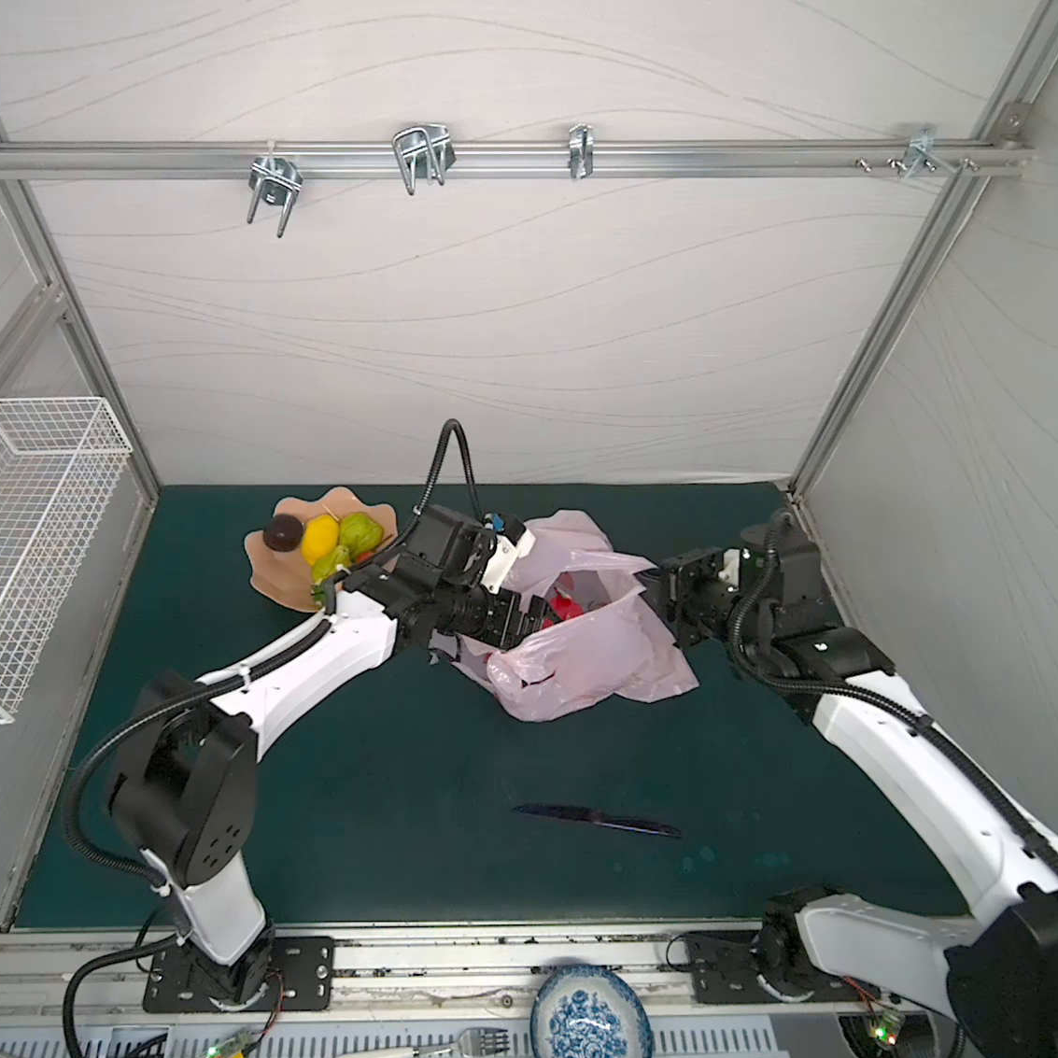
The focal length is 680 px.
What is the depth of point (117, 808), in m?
0.48
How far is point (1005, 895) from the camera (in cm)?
41.6
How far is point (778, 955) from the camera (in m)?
0.67
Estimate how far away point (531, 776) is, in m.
0.90
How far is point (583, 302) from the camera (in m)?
0.99
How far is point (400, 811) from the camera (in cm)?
90.1
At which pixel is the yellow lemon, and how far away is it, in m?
(320, 532), 1.106 m
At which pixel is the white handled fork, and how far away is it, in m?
(472, 1041), 0.714 m
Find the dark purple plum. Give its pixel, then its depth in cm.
(281, 533), 107.8 cm
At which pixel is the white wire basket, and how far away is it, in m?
(13, 495), 0.786 m
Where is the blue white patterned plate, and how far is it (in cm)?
(591, 1031), 71.3 cm
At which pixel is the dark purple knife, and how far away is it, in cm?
(560, 811), 87.2 cm
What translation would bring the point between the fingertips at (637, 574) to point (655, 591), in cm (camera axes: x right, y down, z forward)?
-0.1, 1.6, -7.4
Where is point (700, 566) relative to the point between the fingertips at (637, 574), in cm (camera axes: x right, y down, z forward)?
4.1, -1.2, -9.6
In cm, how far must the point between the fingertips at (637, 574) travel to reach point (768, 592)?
21.4
